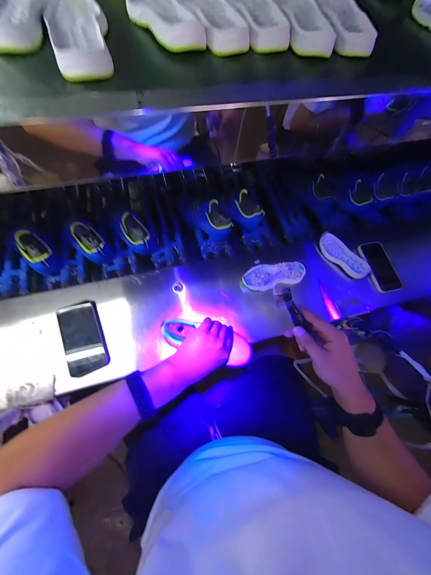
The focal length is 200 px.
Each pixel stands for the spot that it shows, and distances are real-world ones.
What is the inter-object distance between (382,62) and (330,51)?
35.4 cm

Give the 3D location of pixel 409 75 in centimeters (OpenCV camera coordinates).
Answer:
(51.2, -56.0, 53.9)

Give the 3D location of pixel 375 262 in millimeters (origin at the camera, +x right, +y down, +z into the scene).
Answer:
(500, -77, 639)

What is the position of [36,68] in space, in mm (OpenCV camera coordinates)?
(-248, -303, 283)

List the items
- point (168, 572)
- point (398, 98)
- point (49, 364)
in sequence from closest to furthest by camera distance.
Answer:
point (168, 572) < point (49, 364) < point (398, 98)

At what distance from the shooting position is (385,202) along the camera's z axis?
69.2cm

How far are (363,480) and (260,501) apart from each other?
0.210m

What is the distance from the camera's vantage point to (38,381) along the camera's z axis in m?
0.435

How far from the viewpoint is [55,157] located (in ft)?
2.438

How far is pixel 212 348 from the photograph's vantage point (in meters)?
0.365

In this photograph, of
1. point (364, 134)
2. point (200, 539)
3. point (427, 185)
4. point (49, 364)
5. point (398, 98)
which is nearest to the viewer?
point (200, 539)

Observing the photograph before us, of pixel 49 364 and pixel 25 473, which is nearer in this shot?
pixel 25 473

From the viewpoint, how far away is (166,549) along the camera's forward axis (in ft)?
0.739

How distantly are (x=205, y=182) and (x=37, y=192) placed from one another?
548mm

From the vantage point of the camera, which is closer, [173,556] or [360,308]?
[173,556]

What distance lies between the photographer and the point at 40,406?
43.5 centimetres

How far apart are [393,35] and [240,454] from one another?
0.979m

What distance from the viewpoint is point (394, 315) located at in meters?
0.681

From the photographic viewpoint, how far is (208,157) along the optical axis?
0.962 m

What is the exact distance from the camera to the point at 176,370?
340 mm

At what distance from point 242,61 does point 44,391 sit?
732 mm

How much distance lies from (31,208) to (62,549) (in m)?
0.785

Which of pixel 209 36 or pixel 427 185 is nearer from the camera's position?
pixel 209 36
